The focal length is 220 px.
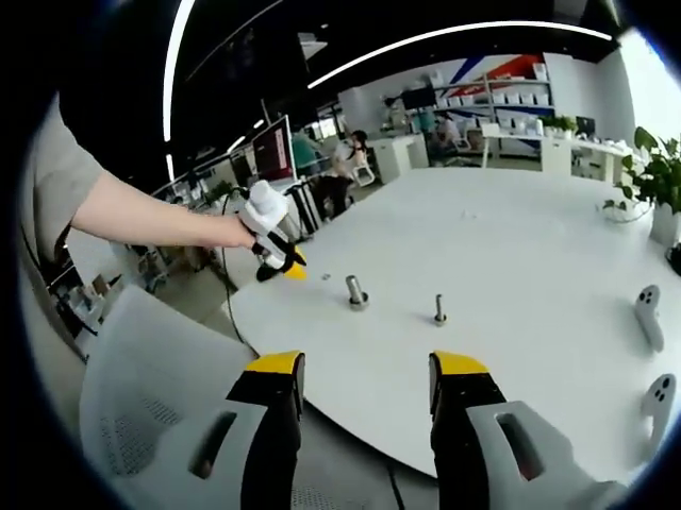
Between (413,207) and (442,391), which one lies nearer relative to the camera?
(442,391)

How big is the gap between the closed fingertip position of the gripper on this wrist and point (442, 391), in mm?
63

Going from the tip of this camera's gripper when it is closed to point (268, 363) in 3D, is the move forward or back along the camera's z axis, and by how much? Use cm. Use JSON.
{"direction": "back", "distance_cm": 3.9}

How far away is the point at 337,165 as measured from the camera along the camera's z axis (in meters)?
2.648

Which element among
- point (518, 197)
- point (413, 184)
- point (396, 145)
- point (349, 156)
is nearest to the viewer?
point (518, 197)

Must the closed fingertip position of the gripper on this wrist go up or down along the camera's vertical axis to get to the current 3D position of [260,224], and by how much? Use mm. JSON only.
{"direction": "up", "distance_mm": 105}

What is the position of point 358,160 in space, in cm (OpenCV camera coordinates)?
(0.6, -111.6, 251.1)

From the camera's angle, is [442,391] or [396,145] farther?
[396,145]

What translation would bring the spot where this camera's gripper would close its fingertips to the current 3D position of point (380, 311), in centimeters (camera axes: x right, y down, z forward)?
(2.8, 4.2, 25.2)

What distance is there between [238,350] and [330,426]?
23.5 centimetres

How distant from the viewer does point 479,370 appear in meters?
0.073

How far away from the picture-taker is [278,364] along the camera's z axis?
0.293 feet

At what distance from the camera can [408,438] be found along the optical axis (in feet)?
0.620

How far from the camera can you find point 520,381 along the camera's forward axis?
0.192 meters

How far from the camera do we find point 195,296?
7.576 ft

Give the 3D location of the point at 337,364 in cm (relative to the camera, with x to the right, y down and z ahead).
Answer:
(-2.9, 16.4, 30.9)

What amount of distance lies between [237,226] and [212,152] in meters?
5.943

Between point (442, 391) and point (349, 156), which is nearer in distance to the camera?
point (442, 391)

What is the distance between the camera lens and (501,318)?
0.285 metres

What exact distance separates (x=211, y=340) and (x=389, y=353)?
11.81 inches

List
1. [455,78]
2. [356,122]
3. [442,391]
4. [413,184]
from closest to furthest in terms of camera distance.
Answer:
[442,391], [413,184], [455,78], [356,122]

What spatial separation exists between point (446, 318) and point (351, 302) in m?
0.167

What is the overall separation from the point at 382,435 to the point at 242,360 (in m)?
0.278

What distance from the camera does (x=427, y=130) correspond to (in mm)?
3706

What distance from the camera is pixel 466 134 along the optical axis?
156.37 inches

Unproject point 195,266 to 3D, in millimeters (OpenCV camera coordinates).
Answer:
(-2672, 180, 3021)

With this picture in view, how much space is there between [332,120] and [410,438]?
634.4 centimetres
